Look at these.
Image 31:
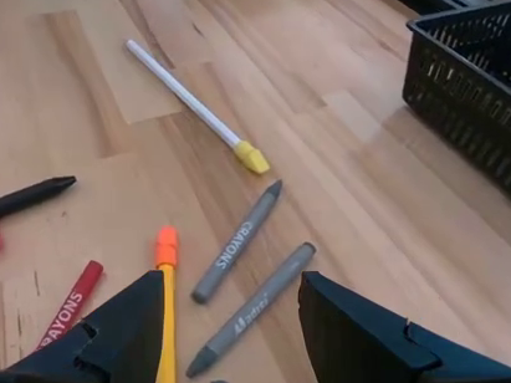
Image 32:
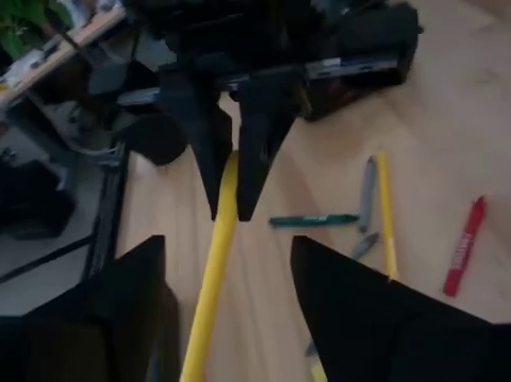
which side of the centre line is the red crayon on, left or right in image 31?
left
